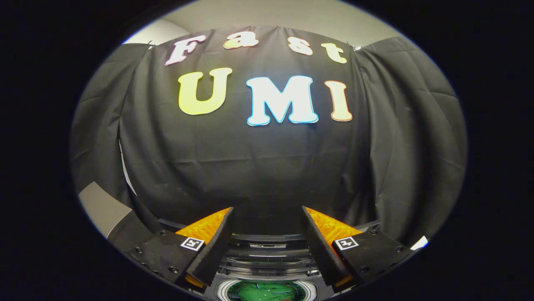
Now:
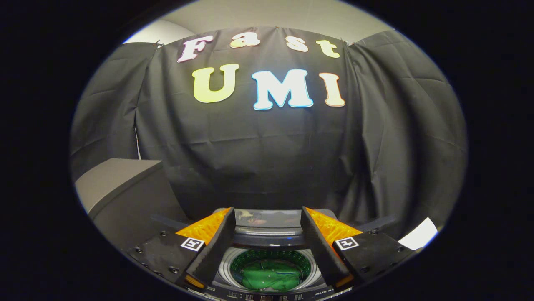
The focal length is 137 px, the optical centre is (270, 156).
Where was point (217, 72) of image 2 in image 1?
[206, 77]
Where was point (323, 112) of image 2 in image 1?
[328, 129]
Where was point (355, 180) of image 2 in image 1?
[357, 199]
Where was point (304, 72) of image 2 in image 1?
[309, 80]
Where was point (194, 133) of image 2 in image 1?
[179, 151]
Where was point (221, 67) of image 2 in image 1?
[211, 72]
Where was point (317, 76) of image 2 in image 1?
[322, 84]
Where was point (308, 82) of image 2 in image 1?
[313, 93]
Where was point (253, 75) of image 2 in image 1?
[247, 82]
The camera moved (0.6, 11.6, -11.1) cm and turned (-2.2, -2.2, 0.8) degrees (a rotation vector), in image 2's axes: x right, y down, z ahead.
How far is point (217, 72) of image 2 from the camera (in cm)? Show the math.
In image 1: (206, 77)
Lens distortion: too large to triangulate
Depth ≈ 70.4 cm
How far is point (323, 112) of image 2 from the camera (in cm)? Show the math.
In image 1: (328, 129)
Lens distortion: too large to triangulate
Depth ≈ 79.8 cm
